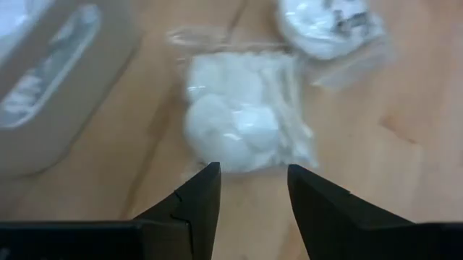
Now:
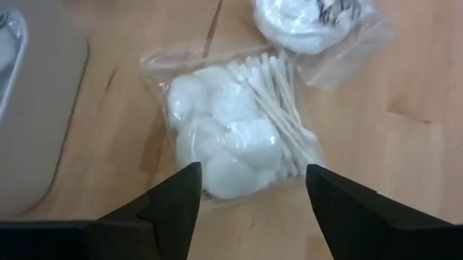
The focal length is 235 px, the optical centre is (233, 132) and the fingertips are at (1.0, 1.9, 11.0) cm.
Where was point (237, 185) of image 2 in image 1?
[236, 161]
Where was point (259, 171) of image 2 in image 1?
[257, 152]
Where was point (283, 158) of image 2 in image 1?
[279, 145]
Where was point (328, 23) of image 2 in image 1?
[342, 34]
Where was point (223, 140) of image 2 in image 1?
[230, 118]
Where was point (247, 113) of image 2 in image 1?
[255, 99]
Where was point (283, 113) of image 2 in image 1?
[287, 105]
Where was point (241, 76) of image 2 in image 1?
[255, 66]
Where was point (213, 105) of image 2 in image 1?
[226, 86]
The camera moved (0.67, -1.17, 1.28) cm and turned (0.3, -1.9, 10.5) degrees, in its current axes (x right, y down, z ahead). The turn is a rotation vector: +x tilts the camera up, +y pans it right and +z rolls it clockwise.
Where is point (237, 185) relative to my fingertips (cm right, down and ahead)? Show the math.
Match in image 1: (236, 161)
Lens distortion: small
Without the rotation = (236, 161) rotated by (-0.3, 1.9, -10.5) degrees = (249, 161)
Disparity in y = 161 - 185 = -24 px
Pixels from centre = 161 - 132 = 29 px
Depth = (focal length · move down - pixels from centre · move ahead) / disparity = (235 · (-1.17) - 29 · 1.28) / (-24) = (-274.95 - 37.12) / (-24) = -312.07 / (-24) = 13.0 cm
Right of the camera = (x - centre x) · depth / focal length = (237 - 233) · 13.0 / 235 = 0.2 cm
Down from the camera = (y - centre y) · depth / focal length = (185 - 132) · 13.0 / 235 = 2.9 cm
Offset = (right, down, depth) - fingertips = (0.2, 2.9, 13.0) - (1.0, 1.9, 11.0) = (-0.8, 1.0, 2.0) cm
If I closed now, would that point be between the fingertips? no
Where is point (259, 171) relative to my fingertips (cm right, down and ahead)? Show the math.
Match in image 1: (257, 152)
Lens distortion: small
Without the rotation = (257, 152) rotated by (-0.3, 1.9, -10.5) degrees = (268, 148)
Disparity in y = 148 - 171 = -23 px
Pixels from centre = 148 - 132 = 16 px
Depth = (focal length · move down - pixels from centre · move ahead) / disparity = (235 · (-1.17) - 16 · 1.28) / (-23) = (-274.95 - 20.48) / (-23) = -295.43 / (-23) = 12.8 cm
Right of the camera = (x - centre x) · depth / focal length = (259 - 233) · 12.8 / 235 = 1.4 cm
Down from the camera = (y - centre y) · depth / focal length = (171 - 132) · 12.8 / 235 = 2.1 cm
Offset = (right, down, depth) - fingertips = (1.4, 2.1, 12.8) - (1.0, 1.9, 11.0) = (0.4, 0.2, 1.8) cm
If I closed now, would that point be between the fingertips? no
